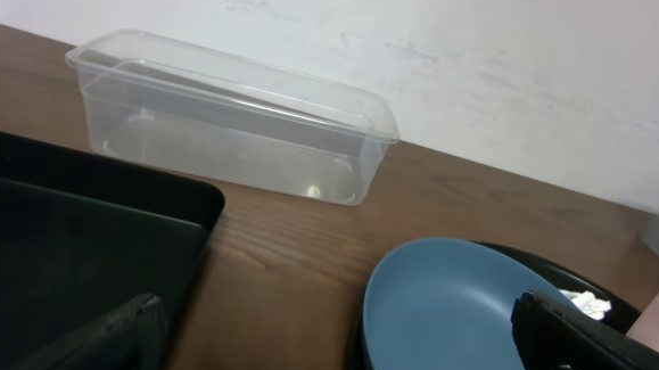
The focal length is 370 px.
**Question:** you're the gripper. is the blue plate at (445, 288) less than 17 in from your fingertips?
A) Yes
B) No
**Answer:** A

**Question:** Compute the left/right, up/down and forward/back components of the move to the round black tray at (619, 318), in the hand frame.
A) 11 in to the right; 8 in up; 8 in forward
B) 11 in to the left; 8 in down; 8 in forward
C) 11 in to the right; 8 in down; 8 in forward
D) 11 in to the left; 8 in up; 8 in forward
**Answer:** C

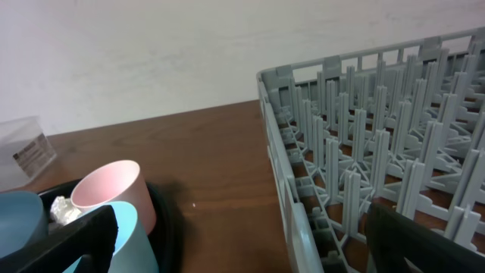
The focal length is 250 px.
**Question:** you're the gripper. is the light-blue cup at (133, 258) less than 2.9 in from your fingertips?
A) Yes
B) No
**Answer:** B

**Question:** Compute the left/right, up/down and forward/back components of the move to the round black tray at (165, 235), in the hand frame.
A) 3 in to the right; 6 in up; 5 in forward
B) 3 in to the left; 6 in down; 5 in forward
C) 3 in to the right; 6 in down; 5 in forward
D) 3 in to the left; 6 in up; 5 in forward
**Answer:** B

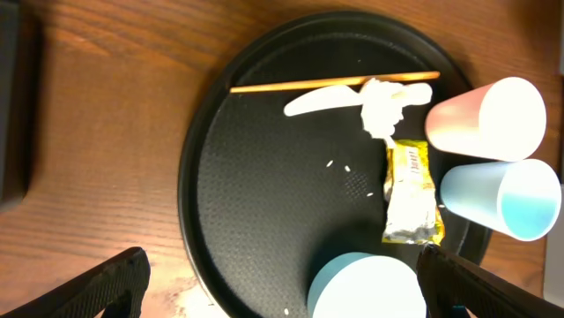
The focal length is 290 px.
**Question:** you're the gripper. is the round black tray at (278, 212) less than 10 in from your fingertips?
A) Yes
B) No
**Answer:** A

